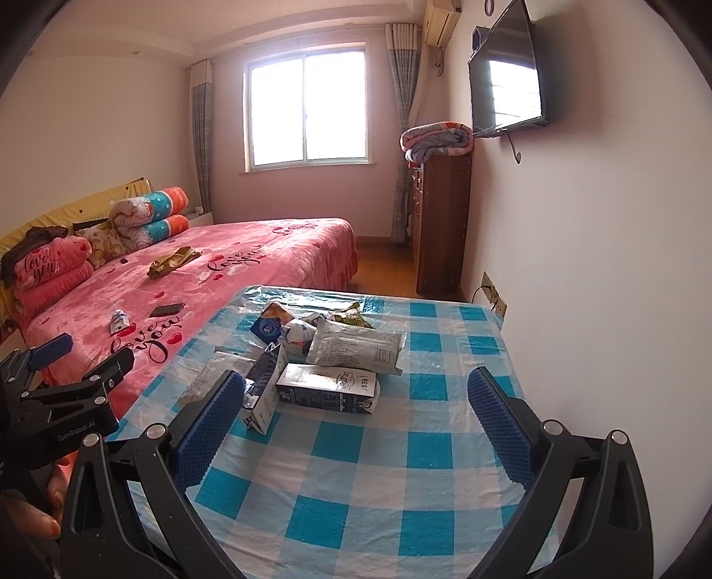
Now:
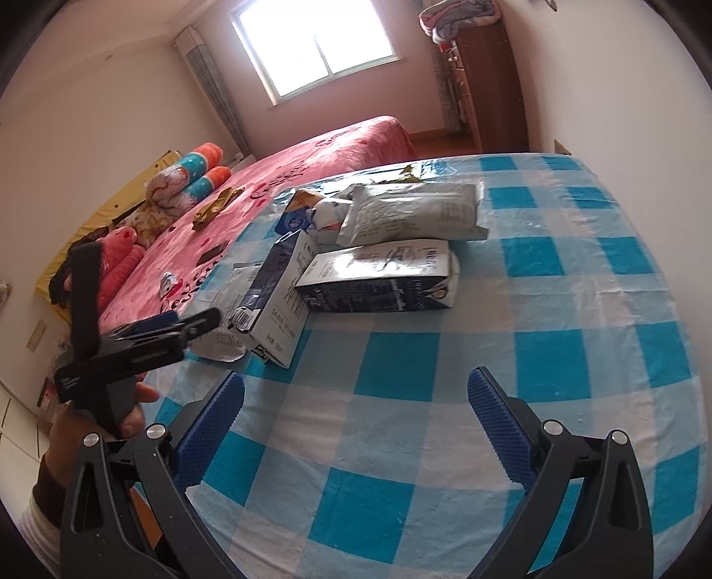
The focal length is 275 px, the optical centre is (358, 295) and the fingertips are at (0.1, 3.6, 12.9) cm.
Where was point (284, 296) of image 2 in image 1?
[270, 389]
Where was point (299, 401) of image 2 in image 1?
[274, 455]
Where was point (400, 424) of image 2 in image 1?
[339, 473]
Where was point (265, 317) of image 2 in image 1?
[261, 401]
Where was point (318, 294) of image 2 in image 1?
[291, 392]
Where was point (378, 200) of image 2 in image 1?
[336, 337]
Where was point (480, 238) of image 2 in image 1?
[396, 374]
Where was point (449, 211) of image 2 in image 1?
[380, 355]
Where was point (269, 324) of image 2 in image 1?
[261, 406]
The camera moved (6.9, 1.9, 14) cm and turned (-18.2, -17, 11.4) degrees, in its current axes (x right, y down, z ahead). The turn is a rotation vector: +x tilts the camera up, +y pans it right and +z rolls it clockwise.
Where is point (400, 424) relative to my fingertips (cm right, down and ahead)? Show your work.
Match in image 1: (339, 473)
Lens distortion: too large to triangulate
Depth ≈ 16.4 cm
Right of the camera ≈ 2.7 cm
Down from the camera ≈ 8.4 cm
From the fingertips = (right, down, depth) - fingertips = (2.7, 8.4, 16.4) - (0.1, 3.6, 12.9) = (2.6, 4.8, 3.5) cm
Between the fingers? no
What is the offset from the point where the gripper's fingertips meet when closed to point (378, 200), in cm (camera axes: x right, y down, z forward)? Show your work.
Match in image 1: (336, 337)
Lens distortion: too large to triangulate
Depth ≈ 26.0 cm
Right of the camera ≈ 2.0 cm
Down from the camera ≈ -9.4 cm
From the fingertips = (right, down, depth) - fingertips = (2.0, -9.4, 26.0) - (0.1, 3.6, 12.9) = (1.9, -13.0, 13.1) cm
Between the fingers? no
